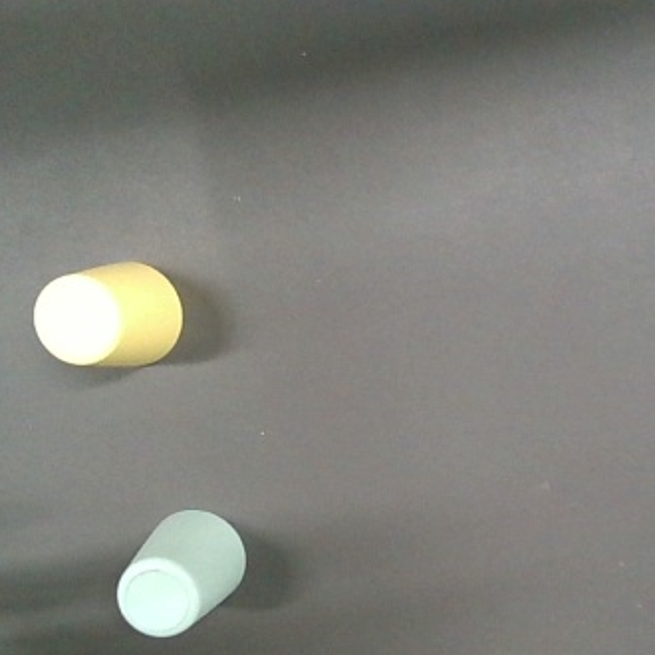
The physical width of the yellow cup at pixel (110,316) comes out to 6.6 centimeters.
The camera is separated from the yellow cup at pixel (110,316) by 47.6 centimeters.
